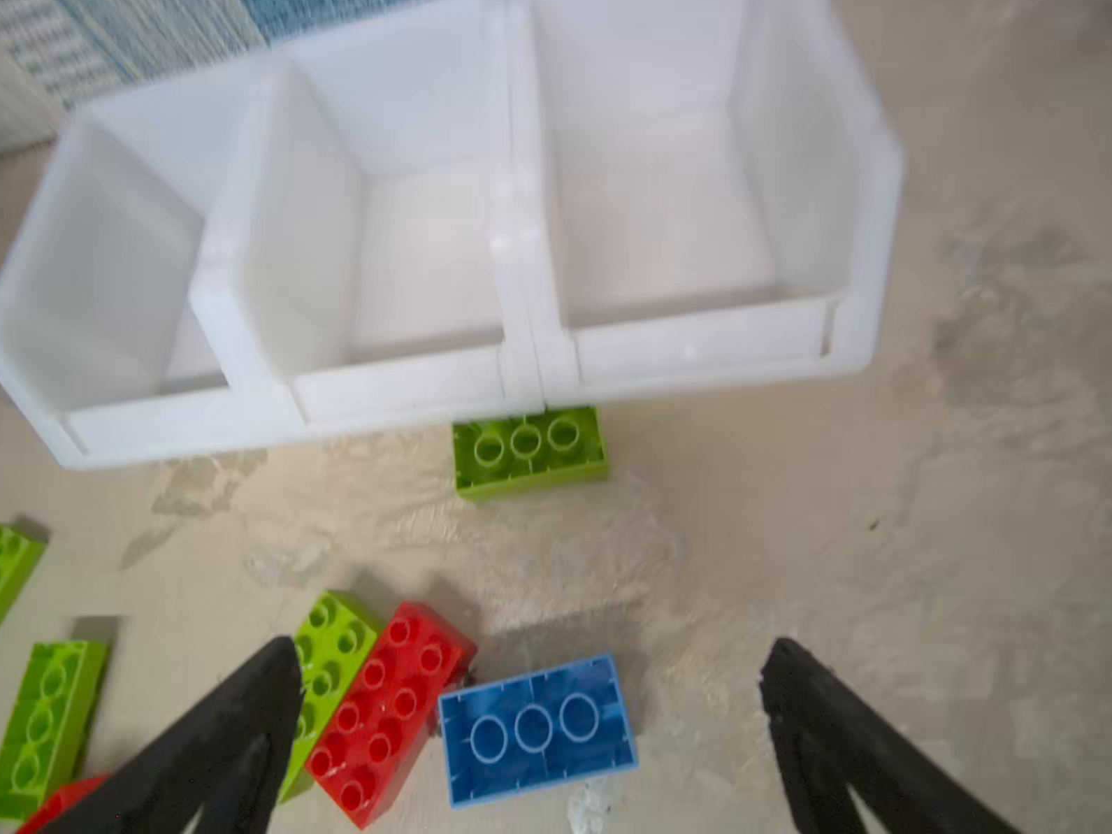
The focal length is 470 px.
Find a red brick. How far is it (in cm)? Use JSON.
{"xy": [388, 707], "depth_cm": 17.6}
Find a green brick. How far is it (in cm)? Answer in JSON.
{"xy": [335, 670], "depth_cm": 18.3}
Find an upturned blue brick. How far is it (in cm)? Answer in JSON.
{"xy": [537, 728], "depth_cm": 16.5}
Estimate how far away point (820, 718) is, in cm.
7.8
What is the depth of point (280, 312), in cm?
20.2
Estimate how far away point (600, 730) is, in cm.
16.0
